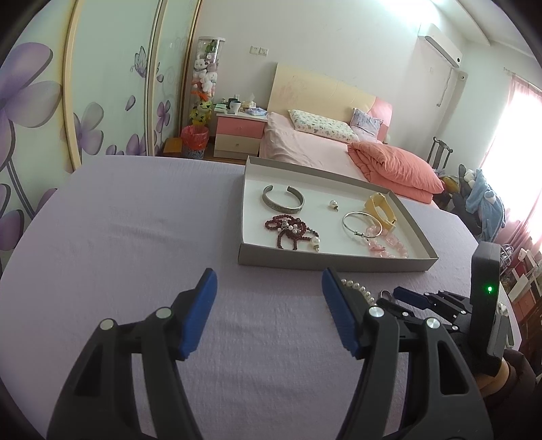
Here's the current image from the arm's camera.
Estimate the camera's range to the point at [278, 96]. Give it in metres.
Approx. 1.823 metres
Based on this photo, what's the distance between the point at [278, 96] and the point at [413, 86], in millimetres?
Approx. 1850 millimetres
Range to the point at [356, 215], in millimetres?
Approx. 354 millimetres
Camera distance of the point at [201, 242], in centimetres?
Approx. 23.6 centimetres
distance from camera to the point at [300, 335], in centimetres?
Approx. 17.8 centimetres
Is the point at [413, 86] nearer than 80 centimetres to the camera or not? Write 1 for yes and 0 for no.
0
